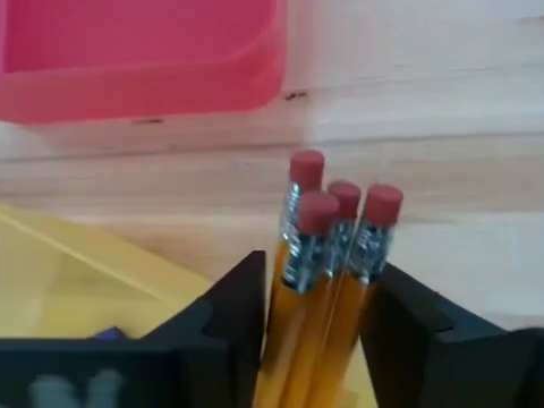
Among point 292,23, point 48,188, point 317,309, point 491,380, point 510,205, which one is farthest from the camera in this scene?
point 48,188

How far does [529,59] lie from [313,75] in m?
0.100

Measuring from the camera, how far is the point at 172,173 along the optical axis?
0.200m

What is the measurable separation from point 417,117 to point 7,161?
23.8cm

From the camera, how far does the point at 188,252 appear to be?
19.3 cm

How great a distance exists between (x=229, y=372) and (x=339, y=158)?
14.0 cm

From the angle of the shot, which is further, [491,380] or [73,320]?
[73,320]

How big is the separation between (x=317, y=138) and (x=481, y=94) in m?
0.079

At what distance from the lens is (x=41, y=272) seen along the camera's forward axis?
0.199 metres

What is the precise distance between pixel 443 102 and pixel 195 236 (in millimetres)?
140

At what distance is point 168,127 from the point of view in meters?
0.203

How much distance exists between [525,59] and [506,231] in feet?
0.264

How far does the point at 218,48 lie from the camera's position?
0.657 feet

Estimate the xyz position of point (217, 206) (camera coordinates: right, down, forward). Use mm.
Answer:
(-29, 2, 193)

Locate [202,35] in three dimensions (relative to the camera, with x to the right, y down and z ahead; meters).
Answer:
(-0.039, -0.093, 0.203)

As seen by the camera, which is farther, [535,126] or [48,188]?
[48,188]

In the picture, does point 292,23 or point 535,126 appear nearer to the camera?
point 535,126

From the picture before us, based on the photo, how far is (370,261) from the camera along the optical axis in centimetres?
7.5

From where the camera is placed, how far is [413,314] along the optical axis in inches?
2.75

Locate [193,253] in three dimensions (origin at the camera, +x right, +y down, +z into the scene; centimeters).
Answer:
(-4.1, 2.6, 19.3)

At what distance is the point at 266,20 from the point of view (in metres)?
0.194

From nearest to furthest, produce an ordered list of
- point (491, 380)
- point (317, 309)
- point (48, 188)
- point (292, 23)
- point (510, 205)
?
point (491, 380), point (317, 309), point (510, 205), point (292, 23), point (48, 188)

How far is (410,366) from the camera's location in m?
0.072
